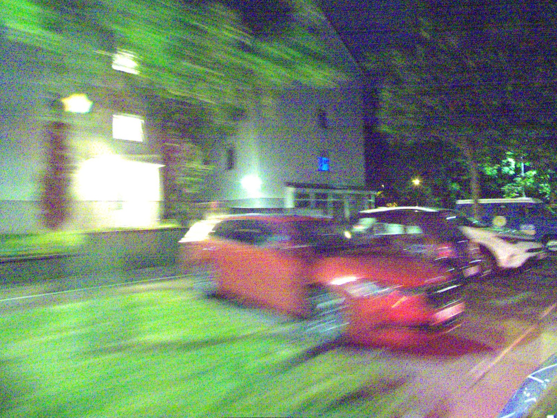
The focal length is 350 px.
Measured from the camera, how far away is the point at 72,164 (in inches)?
434

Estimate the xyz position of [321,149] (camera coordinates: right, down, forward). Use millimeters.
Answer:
(2801, -3721, 22534)

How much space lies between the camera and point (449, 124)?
9915mm

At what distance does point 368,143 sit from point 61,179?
82.1ft

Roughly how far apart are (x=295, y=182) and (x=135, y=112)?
17.1m

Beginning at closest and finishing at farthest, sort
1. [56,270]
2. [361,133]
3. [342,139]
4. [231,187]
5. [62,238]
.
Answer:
[56,270] < [62,238] < [231,187] < [342,139] < [361,133]

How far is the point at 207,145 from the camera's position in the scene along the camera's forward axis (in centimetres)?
2210

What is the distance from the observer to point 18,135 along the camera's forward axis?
37.0ft

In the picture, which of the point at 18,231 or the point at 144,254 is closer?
the point at 144,254

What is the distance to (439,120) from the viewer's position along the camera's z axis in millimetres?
9534

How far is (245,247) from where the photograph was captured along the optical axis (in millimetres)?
5223

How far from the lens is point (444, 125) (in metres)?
10.7

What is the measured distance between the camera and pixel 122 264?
9.15 metres

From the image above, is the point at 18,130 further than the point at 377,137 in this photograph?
No

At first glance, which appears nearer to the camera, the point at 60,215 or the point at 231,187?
the point at 60,215

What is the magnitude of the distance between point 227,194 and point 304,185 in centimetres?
463

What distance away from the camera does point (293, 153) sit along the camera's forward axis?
20555mm

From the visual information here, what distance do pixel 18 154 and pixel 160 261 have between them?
6435mm

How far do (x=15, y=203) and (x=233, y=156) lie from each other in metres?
11.7

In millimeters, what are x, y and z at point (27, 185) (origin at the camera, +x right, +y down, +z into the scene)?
(-8613, -779, 11429)

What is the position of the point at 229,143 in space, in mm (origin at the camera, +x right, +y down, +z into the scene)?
(-2903, -3749, 20447)

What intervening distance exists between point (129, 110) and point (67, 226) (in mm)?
10636

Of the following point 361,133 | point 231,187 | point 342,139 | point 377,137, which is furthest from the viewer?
point 377,137
